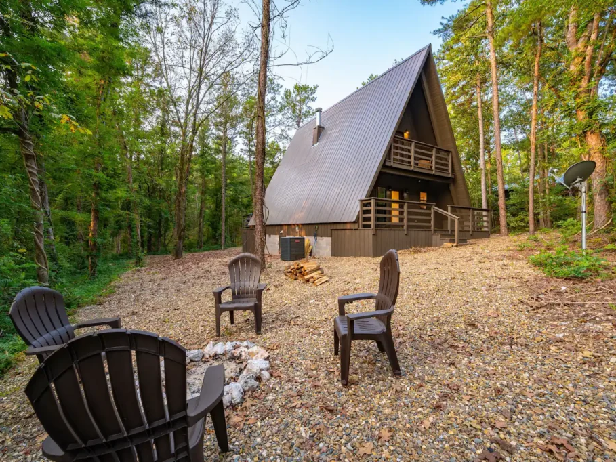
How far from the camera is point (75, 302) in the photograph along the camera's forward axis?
556 centimetres

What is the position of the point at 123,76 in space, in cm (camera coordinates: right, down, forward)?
(-620, -520, 845)

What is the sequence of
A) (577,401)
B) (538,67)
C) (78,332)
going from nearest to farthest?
(577,401) < (78,332) < (538,67)

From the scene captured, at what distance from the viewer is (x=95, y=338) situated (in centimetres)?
118

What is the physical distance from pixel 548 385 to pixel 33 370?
5.50 metres

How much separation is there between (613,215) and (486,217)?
19.4 feet

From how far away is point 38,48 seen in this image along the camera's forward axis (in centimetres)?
417

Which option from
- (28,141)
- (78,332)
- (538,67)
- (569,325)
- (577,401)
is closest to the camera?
(577,401)

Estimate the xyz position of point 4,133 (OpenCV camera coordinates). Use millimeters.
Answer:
(-5584, -1798, 4614)

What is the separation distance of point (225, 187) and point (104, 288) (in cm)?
1360

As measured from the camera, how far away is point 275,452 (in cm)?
172

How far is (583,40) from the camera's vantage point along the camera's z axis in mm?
6643

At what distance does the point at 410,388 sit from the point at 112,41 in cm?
1063

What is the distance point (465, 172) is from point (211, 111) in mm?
20065

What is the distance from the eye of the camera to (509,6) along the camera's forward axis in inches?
409

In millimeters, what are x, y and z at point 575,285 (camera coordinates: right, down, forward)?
(4135, 847, 3913)

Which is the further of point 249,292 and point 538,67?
point 538,67

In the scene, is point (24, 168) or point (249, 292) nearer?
point (249, 292)

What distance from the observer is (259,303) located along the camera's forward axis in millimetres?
3674

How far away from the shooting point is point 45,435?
2007 mm

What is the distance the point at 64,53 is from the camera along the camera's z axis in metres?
4.38

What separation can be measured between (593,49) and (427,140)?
606cm
